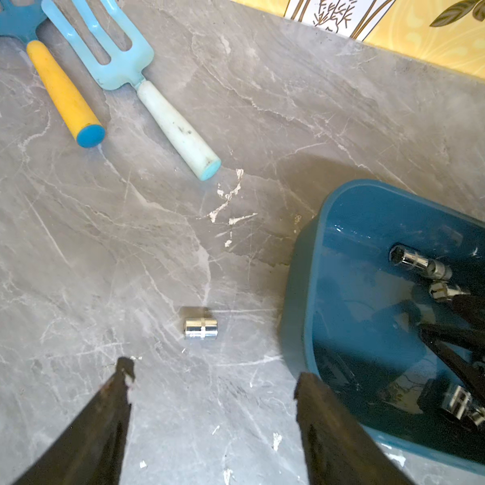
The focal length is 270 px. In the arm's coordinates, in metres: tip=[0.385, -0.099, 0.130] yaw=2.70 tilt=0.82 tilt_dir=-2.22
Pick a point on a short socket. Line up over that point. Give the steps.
Short socket: pixel (200, 328)
Spot straight below the gripper: (176, 359)
Offset right in the picture ≈ 0.016 m
Offset up in the picture ≈ 0.022 m
Picture right, in the arm's axes = (cos(yaw), sin(yaw)) = (cos(2.70), sin(2.70)) = (-0.904, 0.427)
Picture up, in the arm's axes = (-sin(yaw), cos(yaw)) = (-0.427, -0.904)
Move = offset right × picture right + offset up × picture up = 0.016 × (-0.904, 0.427) + 0.022 × (-0.427, -0.904) = (-0.024, -0.013) m
Goal = tip + move = (0.385, -0.099) + (-0.024, -0.013) = (0.361, -0.112) m
Length of the move = √((-0.024)² + (-0.013)²) = 0.027 m
Lined up to begin with (within 0.02 m)? 0.027 ≥ 0.02, so no
